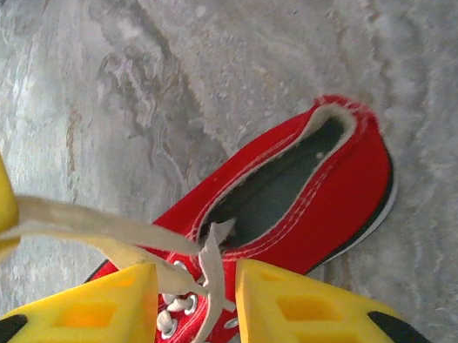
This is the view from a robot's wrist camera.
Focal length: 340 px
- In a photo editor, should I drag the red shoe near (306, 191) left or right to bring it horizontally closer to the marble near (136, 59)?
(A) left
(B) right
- (A)
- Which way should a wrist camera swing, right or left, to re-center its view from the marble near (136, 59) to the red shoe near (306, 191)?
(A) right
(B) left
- (A)
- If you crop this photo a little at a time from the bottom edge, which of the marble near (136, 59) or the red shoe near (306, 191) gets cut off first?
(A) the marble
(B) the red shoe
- (B)
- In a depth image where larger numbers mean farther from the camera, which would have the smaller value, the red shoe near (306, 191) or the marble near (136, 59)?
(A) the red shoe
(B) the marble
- (A)
